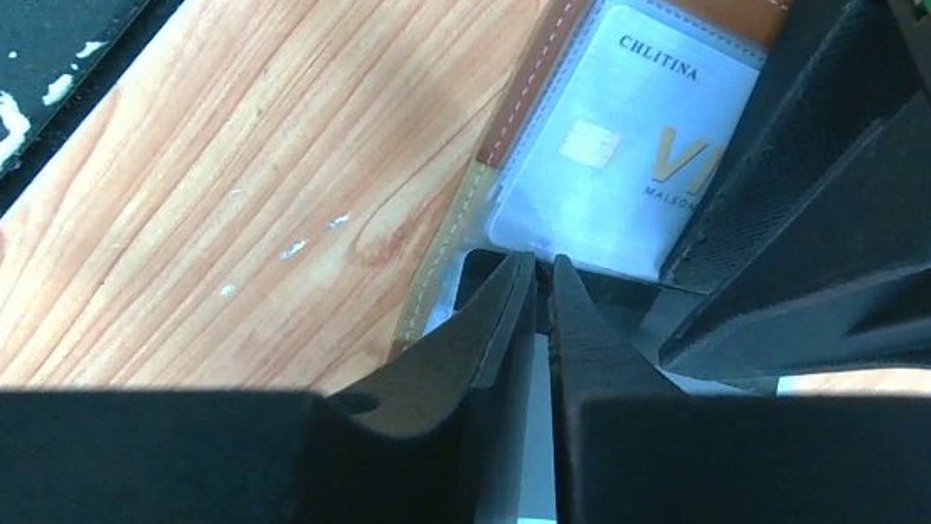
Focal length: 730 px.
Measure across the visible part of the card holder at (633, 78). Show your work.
Real size ≈ 4.6 cm
Edges: (495, 115), (690, 213)
Size in pixels = sqrt((690 - 495)^2 + (213 - 115)^2) = 218 px
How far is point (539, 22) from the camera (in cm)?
13.7
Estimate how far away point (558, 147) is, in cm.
14.3
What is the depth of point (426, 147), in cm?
14.4
